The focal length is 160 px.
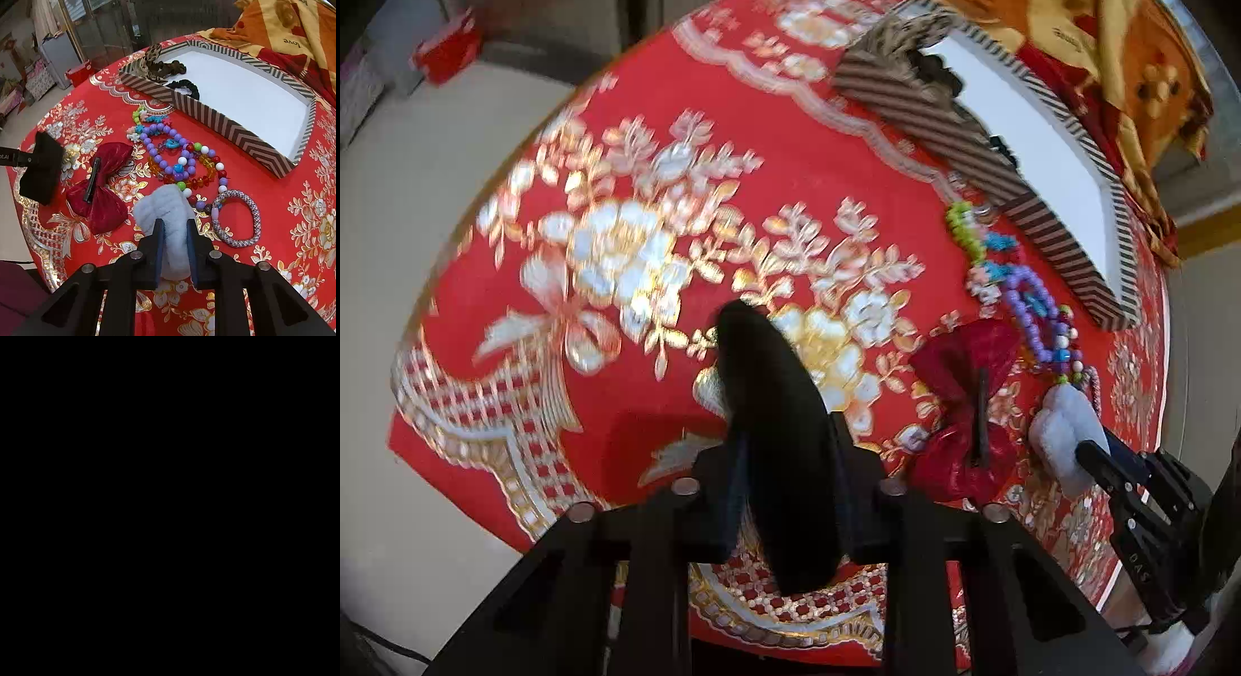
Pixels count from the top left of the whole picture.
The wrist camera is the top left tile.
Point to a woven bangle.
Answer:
(237, 219)

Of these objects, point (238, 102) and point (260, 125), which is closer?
point (260, 125)

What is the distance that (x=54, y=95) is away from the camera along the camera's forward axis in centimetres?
207.1

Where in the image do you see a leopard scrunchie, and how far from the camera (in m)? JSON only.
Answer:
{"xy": [151, 62], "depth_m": 0.268}

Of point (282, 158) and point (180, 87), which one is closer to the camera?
point (282, 158)

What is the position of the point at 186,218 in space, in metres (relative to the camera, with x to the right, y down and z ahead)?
(0.014, 0.039, 0.118)

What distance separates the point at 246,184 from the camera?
16.6 centimetres

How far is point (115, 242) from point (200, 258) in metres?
0.112

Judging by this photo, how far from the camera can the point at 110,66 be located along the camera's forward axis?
33.0 centimetres

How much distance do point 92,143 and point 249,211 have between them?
230mm

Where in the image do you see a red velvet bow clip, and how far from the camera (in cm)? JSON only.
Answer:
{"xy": [101, 187], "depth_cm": 16.9}

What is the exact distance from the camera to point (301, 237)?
12.5 centimetres

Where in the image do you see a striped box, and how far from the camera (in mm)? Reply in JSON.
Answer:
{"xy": [222, 119], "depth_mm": 172}

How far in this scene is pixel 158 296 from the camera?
12.0 cm

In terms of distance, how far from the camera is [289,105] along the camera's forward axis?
0.725ft

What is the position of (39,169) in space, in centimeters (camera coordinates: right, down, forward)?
(-17.4, -0.3, 16.5)

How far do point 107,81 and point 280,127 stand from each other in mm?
362

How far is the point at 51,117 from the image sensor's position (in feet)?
0.922

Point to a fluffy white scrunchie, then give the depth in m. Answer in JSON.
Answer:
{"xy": [168, 214], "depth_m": 0.121}

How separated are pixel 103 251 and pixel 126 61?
0.420 m

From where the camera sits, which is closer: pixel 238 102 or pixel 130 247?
pixel 130 247

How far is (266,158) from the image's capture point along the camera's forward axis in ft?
0.520

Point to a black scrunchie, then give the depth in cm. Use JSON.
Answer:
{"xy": [187, 87], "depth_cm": 24.0}
